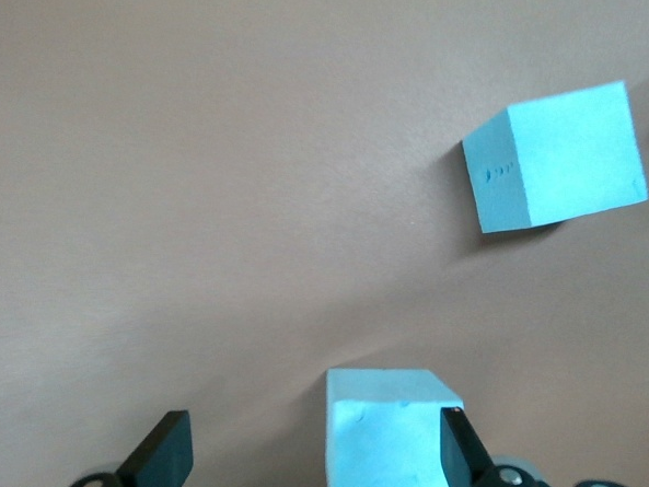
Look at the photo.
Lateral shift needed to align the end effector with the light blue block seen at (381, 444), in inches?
About 1.1 in right.
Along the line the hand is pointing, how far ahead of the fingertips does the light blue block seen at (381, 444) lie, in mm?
Estimated 30 mm.
